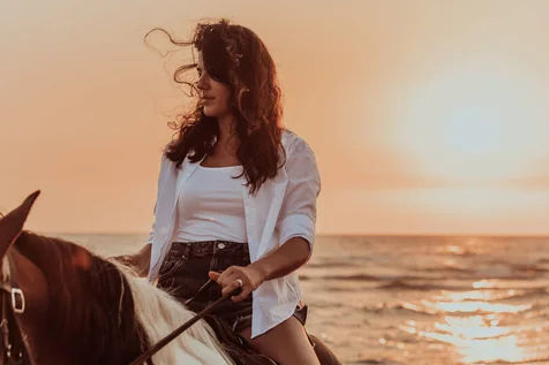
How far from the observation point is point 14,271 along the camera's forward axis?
256 centimetres

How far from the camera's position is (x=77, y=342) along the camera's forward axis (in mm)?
2764

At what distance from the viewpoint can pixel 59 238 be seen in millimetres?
2812

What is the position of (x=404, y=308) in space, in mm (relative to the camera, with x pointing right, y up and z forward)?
(3474, -3367, 27298)

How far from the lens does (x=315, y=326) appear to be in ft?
70.7

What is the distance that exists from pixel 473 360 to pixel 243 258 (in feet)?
47.4

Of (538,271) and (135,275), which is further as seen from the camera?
(538,271)

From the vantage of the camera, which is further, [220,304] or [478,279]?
[478,279]

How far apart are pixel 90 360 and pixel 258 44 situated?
4.69 feet

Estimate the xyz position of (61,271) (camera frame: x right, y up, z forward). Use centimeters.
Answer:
(-58, -24, 274)

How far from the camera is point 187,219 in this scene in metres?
3.66

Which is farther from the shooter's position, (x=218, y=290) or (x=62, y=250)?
(x=218, y=290)

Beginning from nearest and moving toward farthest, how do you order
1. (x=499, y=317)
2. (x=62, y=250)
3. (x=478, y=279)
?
1. (x=62, y=250)
2. (x=499, y=317)
3. (x=478, y=279)

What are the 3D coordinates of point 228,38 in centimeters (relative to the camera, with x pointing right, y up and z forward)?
(-16, 52, 365)

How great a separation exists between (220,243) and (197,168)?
30cm

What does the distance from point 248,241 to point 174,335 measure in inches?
25.7

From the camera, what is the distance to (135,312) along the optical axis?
116 inches

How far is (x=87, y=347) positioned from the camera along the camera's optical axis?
279 centimetres

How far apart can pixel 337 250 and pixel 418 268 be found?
532 inches

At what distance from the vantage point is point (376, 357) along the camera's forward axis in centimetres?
1733

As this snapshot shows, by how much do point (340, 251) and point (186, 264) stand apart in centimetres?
5539

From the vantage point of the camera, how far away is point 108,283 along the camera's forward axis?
9.44 feet

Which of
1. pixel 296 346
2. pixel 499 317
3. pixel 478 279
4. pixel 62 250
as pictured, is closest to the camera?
pixel 62 250
